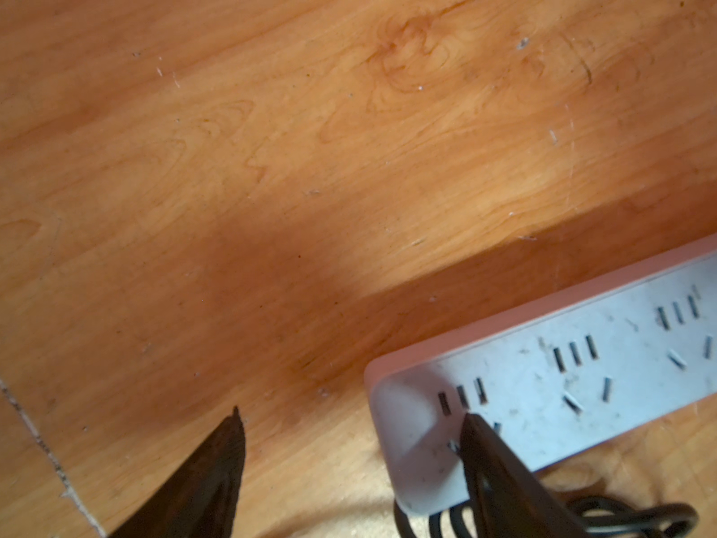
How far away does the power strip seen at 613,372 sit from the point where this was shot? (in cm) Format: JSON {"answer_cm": 10}
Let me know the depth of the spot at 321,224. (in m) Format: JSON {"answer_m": 0.12}
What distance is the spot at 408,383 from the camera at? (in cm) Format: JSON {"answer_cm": 10}
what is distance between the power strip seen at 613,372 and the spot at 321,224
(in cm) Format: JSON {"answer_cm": 11}
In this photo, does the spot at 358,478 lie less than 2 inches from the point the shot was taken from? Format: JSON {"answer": false}
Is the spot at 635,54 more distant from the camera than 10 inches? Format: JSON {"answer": false}
